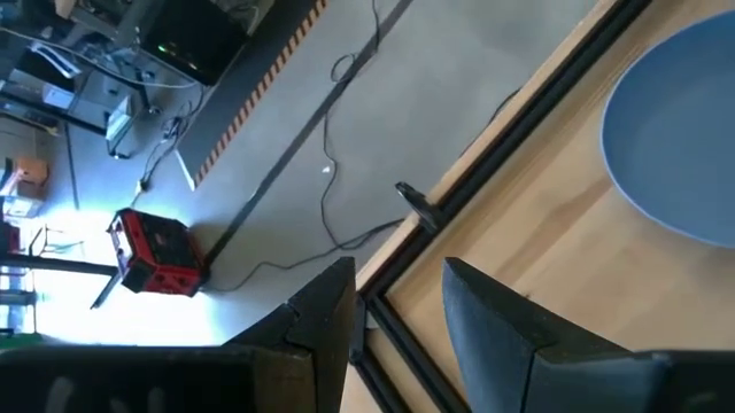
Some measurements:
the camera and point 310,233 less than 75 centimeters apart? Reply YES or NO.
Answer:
NO
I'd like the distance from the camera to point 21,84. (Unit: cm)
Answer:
I'd estimate 323 centimeters.
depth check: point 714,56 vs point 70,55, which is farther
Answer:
I'd go with point 70,55.
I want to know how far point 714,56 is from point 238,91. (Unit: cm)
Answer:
I get 248 centimeters.
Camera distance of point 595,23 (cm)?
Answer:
Around 37 centimeters.
